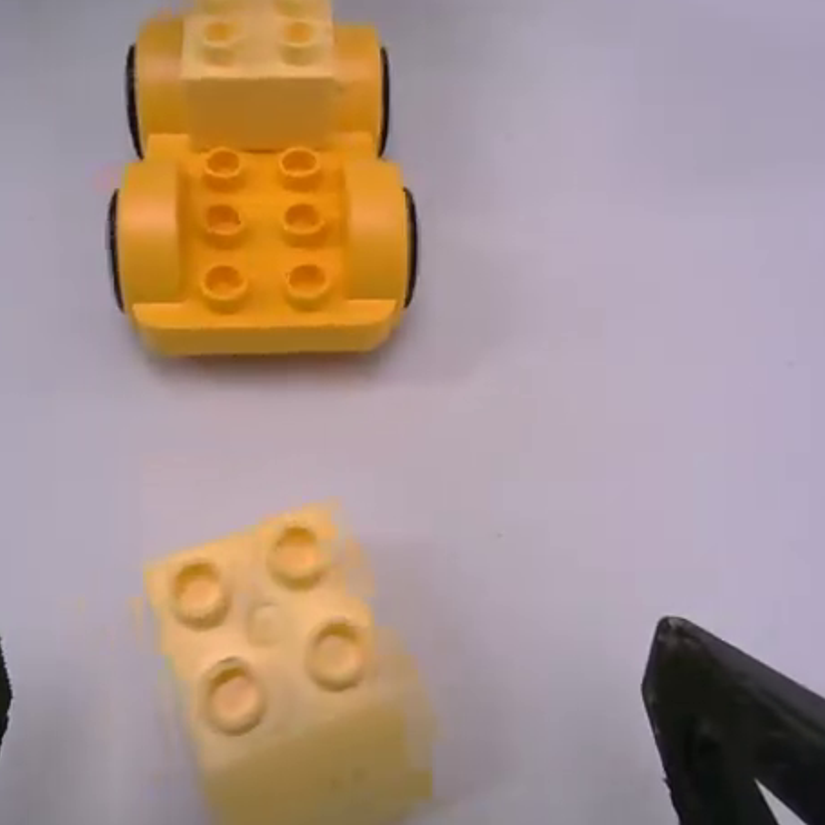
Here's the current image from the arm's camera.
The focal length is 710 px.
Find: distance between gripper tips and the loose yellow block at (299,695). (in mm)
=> Approximately 7 mm
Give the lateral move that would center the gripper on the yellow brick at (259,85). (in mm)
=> Left by 13 mm
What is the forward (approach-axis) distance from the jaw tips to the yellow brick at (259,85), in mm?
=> Approximately 87 mm
